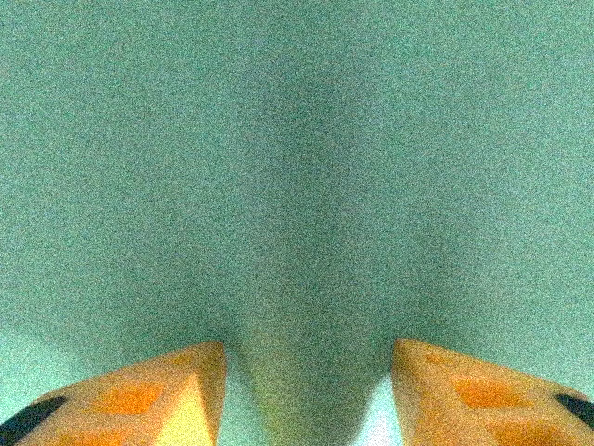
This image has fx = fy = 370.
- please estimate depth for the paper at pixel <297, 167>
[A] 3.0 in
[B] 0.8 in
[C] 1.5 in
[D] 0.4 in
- A
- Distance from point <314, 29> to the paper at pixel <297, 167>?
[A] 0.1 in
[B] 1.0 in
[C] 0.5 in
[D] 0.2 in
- B
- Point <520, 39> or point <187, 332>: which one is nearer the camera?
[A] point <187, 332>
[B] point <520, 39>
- B
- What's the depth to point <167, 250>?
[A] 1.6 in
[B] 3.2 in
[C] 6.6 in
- B
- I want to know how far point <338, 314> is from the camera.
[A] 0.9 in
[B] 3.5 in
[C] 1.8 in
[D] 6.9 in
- B
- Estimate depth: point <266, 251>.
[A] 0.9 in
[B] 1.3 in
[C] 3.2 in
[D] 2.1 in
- C
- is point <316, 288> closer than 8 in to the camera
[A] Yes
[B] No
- A
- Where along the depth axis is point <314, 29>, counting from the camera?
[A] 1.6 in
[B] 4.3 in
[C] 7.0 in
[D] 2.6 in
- D
